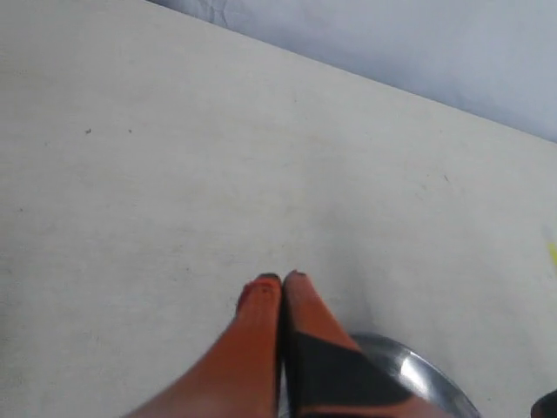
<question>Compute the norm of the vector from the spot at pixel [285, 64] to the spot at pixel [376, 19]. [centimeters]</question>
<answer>It's about 16.1 centimeters.</answer>
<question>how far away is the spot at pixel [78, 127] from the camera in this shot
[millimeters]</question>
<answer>Looks like 367 millimeters.</answer>
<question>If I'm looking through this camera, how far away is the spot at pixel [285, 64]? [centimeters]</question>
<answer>I'd estimate 56.9 centimeters.</answer>
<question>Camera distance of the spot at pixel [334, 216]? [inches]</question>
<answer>17.3 inches.</answer>
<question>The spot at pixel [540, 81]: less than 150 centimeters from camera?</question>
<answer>Yes</answer>
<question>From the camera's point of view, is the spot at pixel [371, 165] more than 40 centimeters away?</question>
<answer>Yes</answer>
